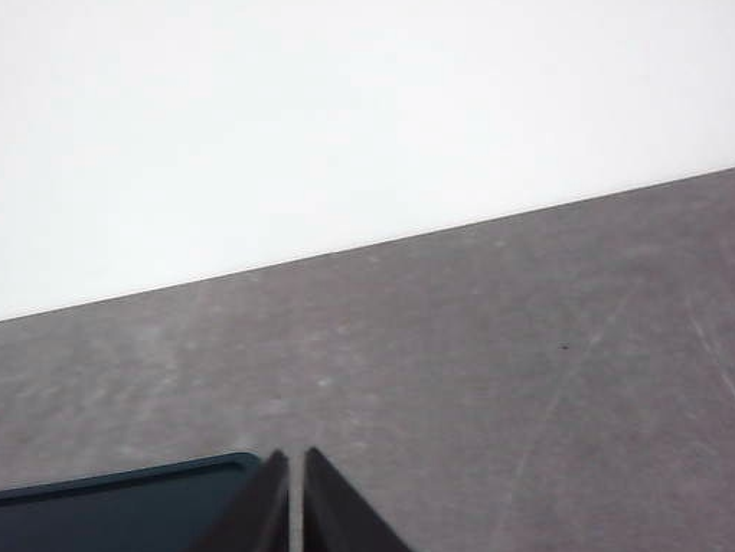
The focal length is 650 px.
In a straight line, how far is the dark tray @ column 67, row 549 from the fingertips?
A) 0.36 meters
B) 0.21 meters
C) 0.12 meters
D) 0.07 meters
A
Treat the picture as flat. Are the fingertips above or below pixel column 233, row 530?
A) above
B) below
A
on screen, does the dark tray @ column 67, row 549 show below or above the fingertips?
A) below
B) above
A
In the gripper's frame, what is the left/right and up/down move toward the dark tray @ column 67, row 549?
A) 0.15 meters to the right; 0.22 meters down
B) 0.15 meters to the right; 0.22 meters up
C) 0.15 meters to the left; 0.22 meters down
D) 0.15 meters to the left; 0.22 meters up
C
